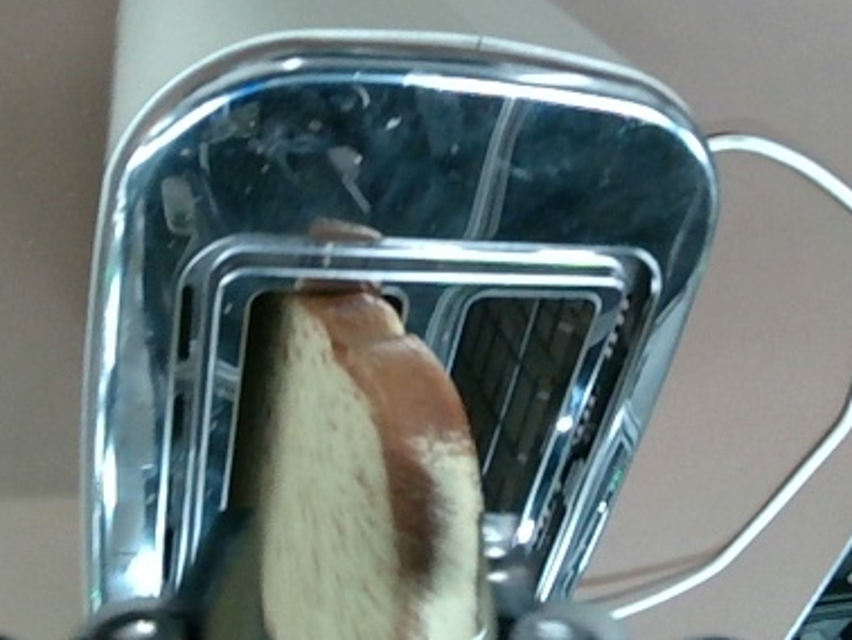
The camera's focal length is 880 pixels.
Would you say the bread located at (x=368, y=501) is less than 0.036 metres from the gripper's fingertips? yes
